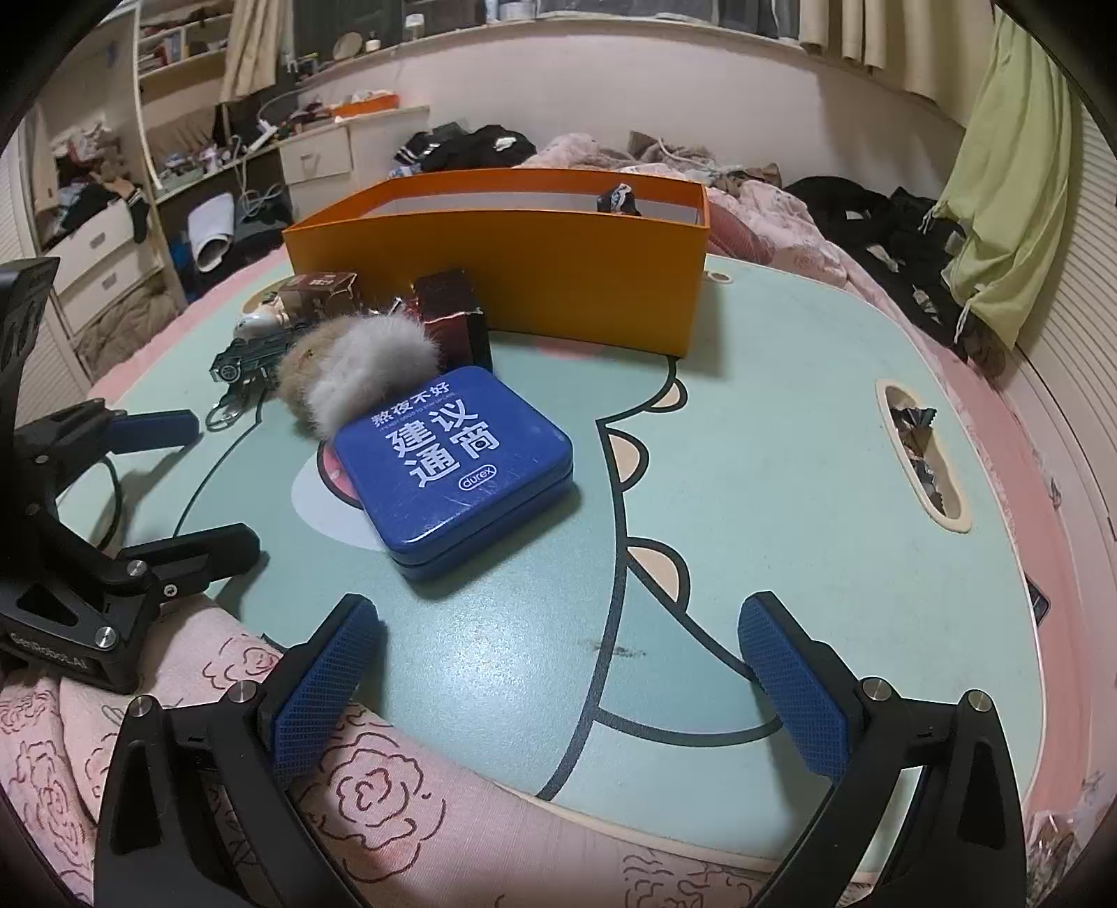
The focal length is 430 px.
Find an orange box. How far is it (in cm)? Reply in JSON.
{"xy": [502, 268], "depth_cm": 18.0}
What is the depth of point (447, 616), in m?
0.116
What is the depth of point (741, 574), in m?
0.123
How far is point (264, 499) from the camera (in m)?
0.143
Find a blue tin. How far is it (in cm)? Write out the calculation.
Position in the image: (453, 461)
Endpoints: (366, 516), (537, 410)
Apparent size = √((537 − 366)² + (516 − 410)²) = 201 px
True size ≈ 6.1 cm
Distance from the camera = focal length × true size / apparent size = 430 × 6.1 / 201 = 13.0 cm
